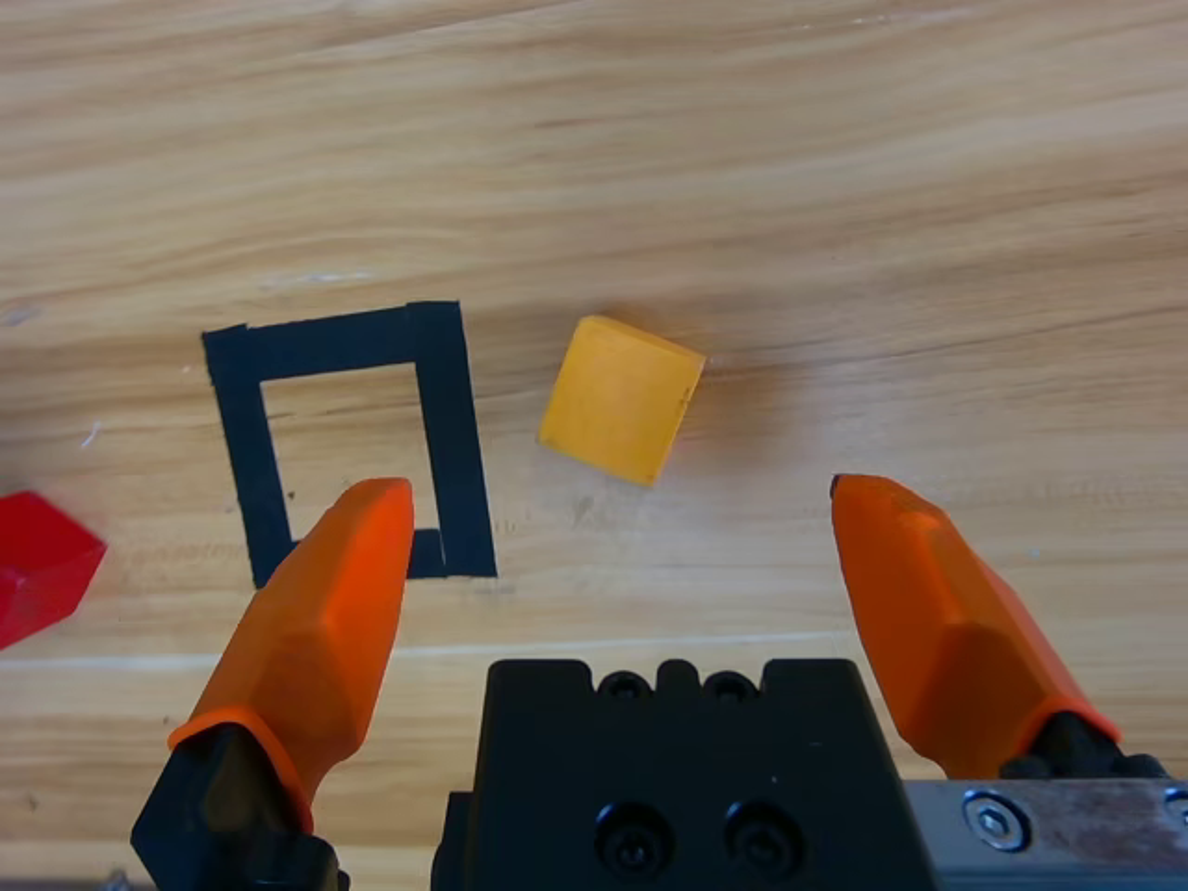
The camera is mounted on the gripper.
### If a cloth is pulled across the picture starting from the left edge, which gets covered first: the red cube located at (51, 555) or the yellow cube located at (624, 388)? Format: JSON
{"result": "the red cube"}

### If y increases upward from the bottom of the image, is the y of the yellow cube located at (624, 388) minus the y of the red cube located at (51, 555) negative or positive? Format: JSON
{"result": "positive"}

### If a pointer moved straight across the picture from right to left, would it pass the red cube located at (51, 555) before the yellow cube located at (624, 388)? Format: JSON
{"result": "no"}

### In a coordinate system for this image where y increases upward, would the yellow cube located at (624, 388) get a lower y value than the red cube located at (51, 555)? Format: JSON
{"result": "no"}

